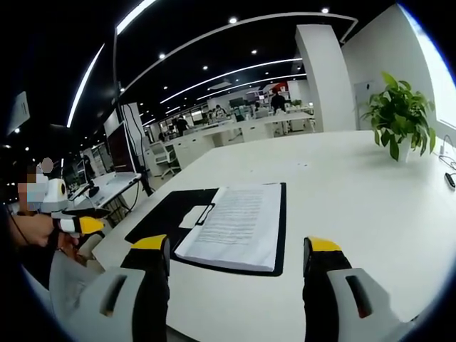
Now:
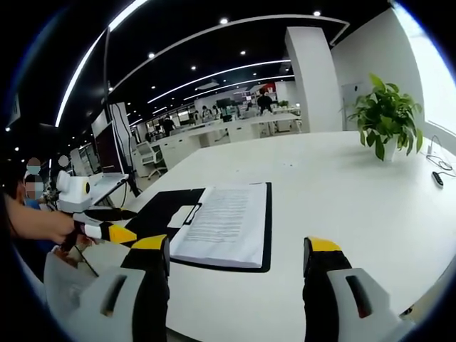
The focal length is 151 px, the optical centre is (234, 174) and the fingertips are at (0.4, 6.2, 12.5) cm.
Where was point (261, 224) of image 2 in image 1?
[274, 225]
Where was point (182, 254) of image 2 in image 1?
[193, 255]
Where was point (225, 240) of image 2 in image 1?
[238, 242]
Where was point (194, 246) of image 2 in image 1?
[206, 248]
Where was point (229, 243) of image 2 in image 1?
[241, 245]
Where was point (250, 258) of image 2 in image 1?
[263, 261]
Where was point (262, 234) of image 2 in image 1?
[275, 237]
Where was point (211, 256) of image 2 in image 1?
[223, 258]
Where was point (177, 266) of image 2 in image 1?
[187, 268]
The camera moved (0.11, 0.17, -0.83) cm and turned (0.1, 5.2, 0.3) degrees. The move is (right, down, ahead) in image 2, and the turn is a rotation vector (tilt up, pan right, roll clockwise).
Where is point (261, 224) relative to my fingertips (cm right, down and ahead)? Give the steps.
In image 1: (274, 225)
Lens distortion: small
Corrected for the turn = (274, 225) rotated by (-0.1, -5.2, -0.3) degrees = (260, 224)
Parallax in x = 260 − 261 = -1 px, too small to triangulate
Depth by eye ≈ 32.1 cm
Right of the camera ≈ 6.1 cm
Down from the camera ≈ 11.1 cm
Offset = (right, down, depth) − fingertips = (6.1, 11.1, 32.1) − (0.4, 6.2, 12.5) = (5.7, 4.9, 19.6) cm
Between the fingers? no
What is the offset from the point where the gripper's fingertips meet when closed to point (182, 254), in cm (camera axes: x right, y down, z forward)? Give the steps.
In image 1: (193, 255)
Lens distortion: too large to triangulate
Depth by eye ≈ 27.9 cm
Right of the camera ≈ -11.1 cm
Down from the camera ≈ 17.1 cm
Offset = (right, down, depth) − fingertips = (-11.1, 17.1, 27.9) − (0.4, 6.2, 12.5) = (-11.5, 10.9, 15.4) cm
Between the fingers? no
